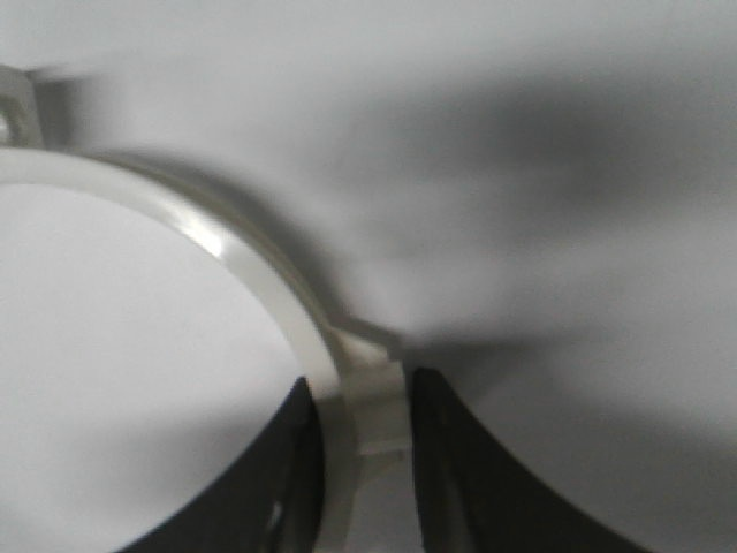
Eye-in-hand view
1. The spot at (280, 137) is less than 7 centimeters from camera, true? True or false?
false
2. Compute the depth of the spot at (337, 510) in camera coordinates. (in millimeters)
approximately 109 millimeters
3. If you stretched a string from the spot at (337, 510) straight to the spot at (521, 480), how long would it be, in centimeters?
approximately 4.7 centimeters
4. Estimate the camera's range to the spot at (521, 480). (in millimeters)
approximately 75 millimeters
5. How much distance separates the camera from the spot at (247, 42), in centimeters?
approximately 11.9 centimeters
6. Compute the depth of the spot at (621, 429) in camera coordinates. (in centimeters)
approximately 12.2 centimeters
